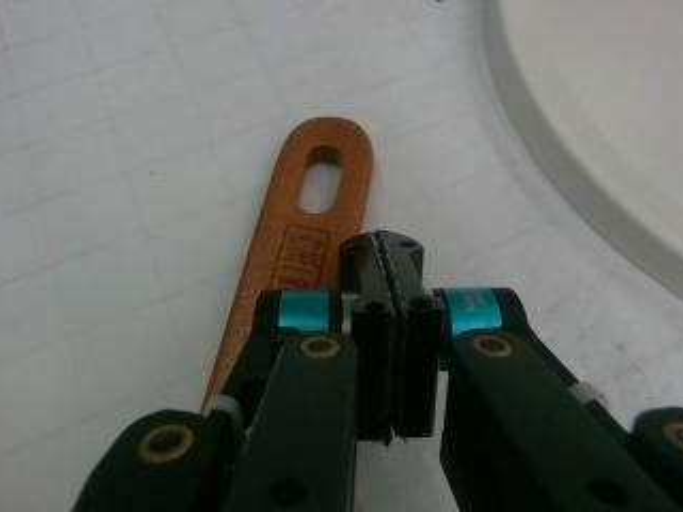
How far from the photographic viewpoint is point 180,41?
14.1 cm

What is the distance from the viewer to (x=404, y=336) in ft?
0.238

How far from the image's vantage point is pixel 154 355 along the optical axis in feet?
0.340

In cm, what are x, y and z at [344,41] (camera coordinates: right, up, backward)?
(0.1, 6.6, -14.2)

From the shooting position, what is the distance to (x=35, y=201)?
0.388 feet

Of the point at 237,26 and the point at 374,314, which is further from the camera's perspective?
the point at 237,26

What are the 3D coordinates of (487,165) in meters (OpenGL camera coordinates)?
(0.039, 0.024, -0.125)

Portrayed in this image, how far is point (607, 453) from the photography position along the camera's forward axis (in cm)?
4.9

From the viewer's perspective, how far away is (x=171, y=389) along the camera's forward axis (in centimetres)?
10.1

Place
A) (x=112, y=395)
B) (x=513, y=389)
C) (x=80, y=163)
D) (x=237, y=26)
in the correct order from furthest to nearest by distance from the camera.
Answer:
(x=237, y=26) > (x=80, y=163) > (x=112, y=395) > (x=513, y=389)

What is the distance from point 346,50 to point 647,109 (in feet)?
0.272

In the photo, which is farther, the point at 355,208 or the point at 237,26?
the point at 237,26

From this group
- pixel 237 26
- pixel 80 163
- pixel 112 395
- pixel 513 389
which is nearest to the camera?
pixel 513 389

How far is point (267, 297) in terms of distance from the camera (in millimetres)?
78

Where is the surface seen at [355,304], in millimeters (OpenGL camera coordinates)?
(2, -8, -75)

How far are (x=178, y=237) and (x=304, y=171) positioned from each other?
1.43 inches

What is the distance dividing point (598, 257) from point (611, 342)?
0.070 feet

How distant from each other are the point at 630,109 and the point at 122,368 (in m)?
0.138

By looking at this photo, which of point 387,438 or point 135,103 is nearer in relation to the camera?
point 387,438

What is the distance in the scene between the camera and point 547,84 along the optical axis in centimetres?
12.2

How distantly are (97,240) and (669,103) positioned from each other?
149 millimetres

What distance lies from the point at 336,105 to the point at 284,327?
3.14 inches

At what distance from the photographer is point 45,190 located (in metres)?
0.119
